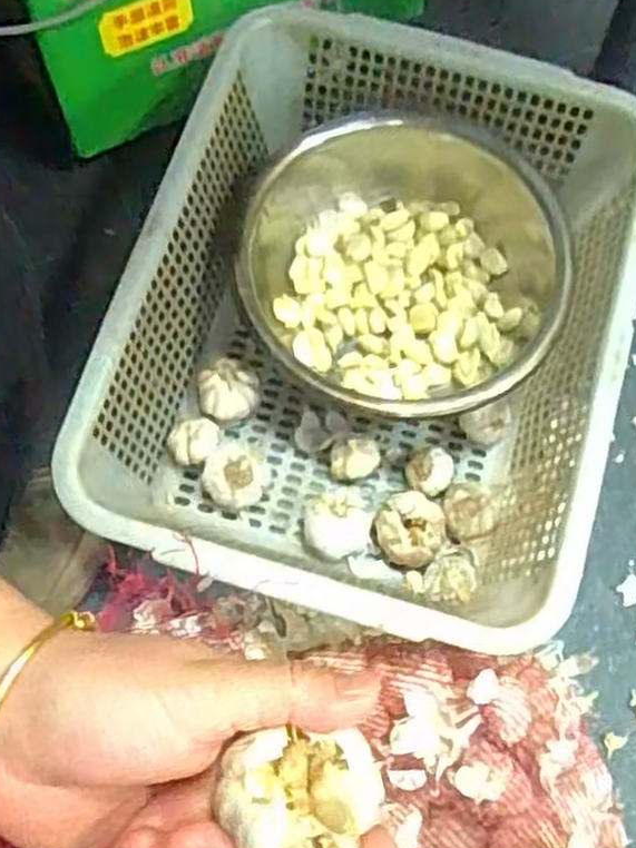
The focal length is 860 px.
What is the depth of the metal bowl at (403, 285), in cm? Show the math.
Opposite edges: (234, 265), (572, 265)
Physical span: about 29.1 cm
Apparent span = 572 - 234 = 338 px
Distance from the camera = focal length * physical span / apparent span = 860 * 29.1 / 338 = 74.0 cm
